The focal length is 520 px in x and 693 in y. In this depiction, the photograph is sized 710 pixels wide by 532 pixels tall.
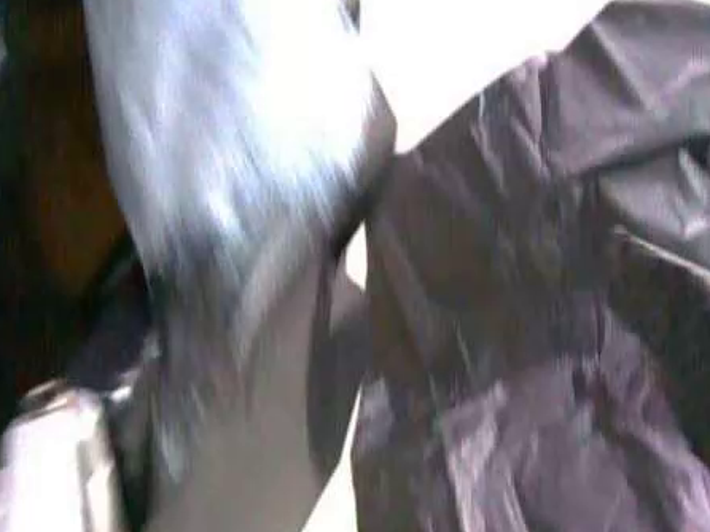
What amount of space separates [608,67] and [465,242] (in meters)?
0.141

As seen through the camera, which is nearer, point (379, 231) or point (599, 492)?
point (599, 492)

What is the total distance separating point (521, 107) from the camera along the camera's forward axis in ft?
1.296

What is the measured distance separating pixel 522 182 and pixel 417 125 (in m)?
0.119

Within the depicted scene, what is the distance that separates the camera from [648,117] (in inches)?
13.73

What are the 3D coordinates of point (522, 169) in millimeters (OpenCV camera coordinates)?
(127, -55, 386)

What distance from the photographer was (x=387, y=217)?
433 mm

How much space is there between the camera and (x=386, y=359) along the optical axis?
424mm

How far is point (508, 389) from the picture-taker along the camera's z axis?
0.370 m

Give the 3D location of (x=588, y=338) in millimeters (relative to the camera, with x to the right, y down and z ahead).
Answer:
(158, 37, 346)

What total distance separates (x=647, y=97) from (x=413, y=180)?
0.582 feet

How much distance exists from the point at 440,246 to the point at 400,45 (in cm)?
16.4

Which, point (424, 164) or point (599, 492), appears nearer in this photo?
point (599, 492)

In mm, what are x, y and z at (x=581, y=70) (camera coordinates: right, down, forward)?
(170, -109, 377)

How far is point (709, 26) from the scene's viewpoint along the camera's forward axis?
34.0cm

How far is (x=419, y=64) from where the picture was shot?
1.553 feet

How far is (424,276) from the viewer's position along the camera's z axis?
0.417m

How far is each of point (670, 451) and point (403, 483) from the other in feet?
0.596

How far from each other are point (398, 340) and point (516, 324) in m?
0.095

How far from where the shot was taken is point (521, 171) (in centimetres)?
38.7
